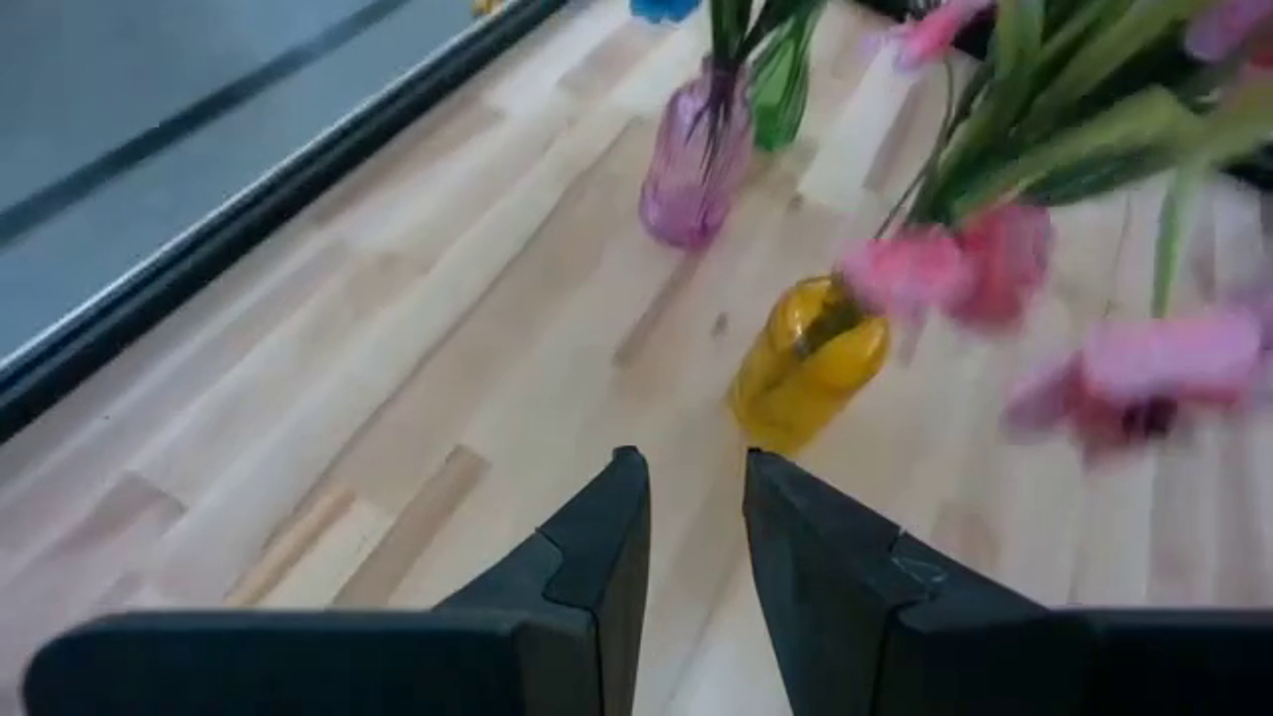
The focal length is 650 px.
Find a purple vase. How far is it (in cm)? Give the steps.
Location: (691, 185)
Endpoints: (656, 144), (744, 169)
Span in pixels = √((744 - 656)² + (169 - 144)²) = 91 px
True span ≈ 6.0 cm
Distance = focal length · true span / span in pixels = 650 · 6.0 / 91 = 42.9 cm
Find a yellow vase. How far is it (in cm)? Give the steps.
Location: (788, 394)
Endpoints: (758, 338), (846, 400)
Span in pixels = √((846 - 758)² + (400 - 338)²) = 108 px
True span ≈ 5.7 cm
Distance = focal length · true span / span in pixels = 650 · 5.7 / 108 = 34.3 cm
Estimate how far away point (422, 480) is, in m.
0.35
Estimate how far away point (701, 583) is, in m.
0.35
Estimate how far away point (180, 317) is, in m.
0.37
